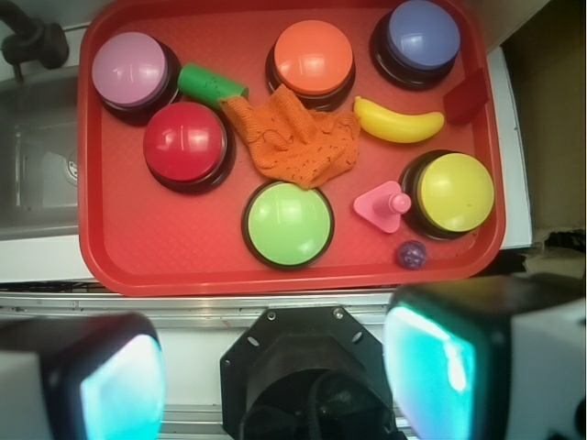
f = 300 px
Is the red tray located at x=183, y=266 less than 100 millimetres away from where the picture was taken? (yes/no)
no

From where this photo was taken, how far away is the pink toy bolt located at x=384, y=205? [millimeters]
about 265 millimetres

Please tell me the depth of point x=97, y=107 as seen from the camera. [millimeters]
about 286 millimetres

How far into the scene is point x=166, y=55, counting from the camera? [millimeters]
about 268 millimetres

